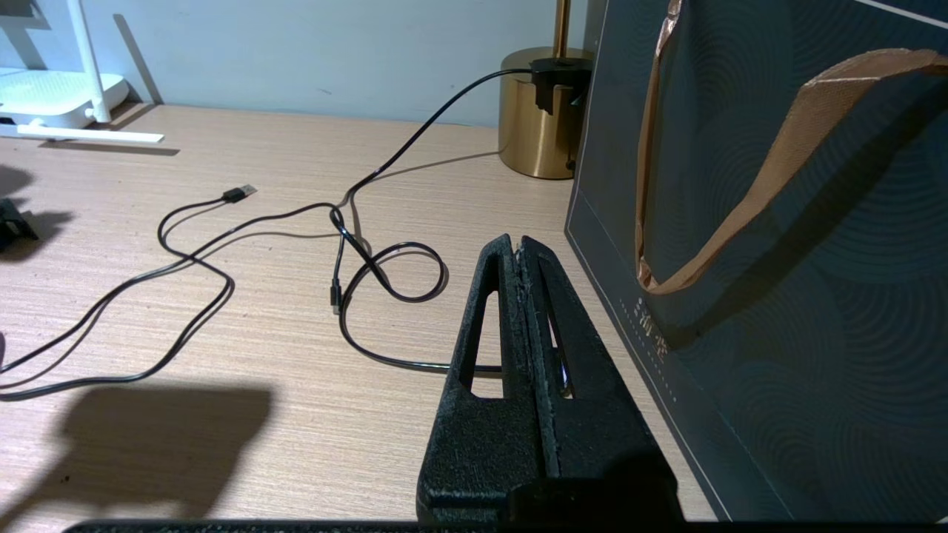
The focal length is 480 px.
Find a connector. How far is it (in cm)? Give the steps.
Position in the image: (337, 287)
Opposite edges: (336, 278), (336, 314)
Size in the image = 314 - 278 = 36 px
Actual size ≈ 3.1 cm
Depth = focal length * actual size / size in the image = 480 * 3.1 / 36 = 41.3 cm
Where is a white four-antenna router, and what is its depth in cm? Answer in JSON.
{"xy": [54, 101], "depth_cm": 59.9}
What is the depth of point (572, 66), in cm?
48.2
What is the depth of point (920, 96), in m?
0.143
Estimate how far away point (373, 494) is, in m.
0.283
